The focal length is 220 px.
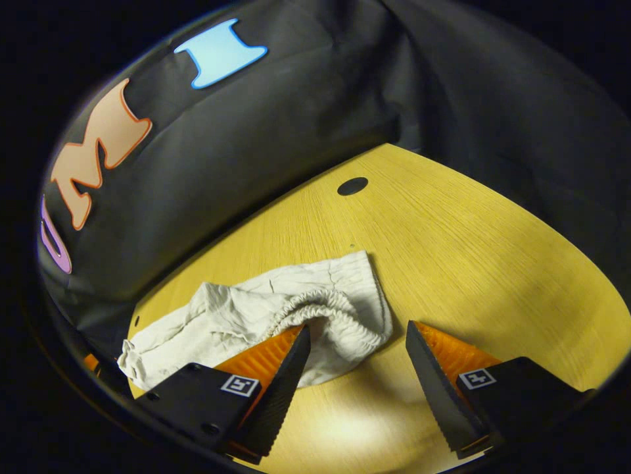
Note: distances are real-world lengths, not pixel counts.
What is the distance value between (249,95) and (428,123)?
0.417 m

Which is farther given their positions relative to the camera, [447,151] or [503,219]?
[447,151]

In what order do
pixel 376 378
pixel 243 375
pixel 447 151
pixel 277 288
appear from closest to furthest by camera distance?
pixel 243 375 < pixel 376 378 < pixel 277 288 < pixel 447 151

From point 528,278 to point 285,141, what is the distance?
0.439 m

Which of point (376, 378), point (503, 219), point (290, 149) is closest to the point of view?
point (376, 378)

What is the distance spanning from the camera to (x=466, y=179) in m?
0.211

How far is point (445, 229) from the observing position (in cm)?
17.9

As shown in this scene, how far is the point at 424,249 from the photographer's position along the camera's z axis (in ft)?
0.580

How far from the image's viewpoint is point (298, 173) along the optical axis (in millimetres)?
433

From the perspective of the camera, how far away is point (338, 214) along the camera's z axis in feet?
0.983

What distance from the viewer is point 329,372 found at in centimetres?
13.0

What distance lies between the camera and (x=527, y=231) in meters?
0.119

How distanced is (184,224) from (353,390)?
1.603ft

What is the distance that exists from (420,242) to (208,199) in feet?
1.371

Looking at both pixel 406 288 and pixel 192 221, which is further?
pixel 192 221

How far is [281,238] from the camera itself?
1.099ft

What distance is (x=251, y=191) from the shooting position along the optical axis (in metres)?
0.433

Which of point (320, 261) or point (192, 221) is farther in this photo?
point (192, 221)

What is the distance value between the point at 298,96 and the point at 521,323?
48.5cm

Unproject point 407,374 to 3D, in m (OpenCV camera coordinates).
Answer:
(0.058, 0.108, 0.106)

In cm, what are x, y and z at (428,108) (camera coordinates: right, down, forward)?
(25.5, -36.7, 37.4)

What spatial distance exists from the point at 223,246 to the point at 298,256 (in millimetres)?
254

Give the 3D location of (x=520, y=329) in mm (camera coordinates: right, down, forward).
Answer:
(133, 72, 77)
